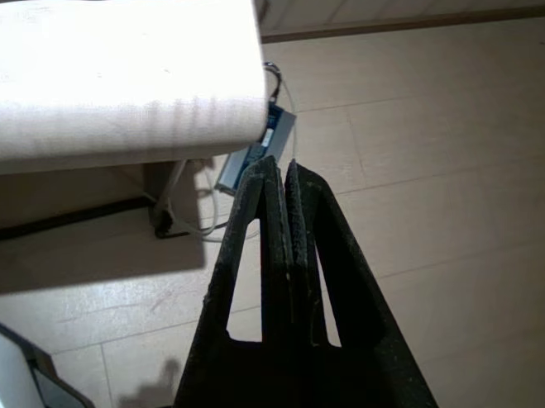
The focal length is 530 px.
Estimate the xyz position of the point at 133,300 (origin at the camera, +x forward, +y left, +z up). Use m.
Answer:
(0.947, 0.248, -0.171)

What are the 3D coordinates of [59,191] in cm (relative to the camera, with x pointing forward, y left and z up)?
(98.5, 39.8, 2.4)

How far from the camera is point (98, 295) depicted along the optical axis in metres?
0.941

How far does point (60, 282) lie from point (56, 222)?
0.110m

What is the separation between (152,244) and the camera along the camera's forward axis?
0.985 m

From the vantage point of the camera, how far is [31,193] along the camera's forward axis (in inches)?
38.41

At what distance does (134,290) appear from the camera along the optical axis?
952mm

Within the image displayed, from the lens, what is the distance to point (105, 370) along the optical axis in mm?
914

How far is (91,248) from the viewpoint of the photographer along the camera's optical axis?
38.02 inches

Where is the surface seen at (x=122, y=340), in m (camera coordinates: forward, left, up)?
(0.927, 0.261, -0.238)

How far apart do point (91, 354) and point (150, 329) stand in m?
0.109

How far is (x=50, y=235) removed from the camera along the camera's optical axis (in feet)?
3.153

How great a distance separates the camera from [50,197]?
0.979 m

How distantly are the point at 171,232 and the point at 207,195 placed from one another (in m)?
0.097

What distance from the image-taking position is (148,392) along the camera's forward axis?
0.914 meters
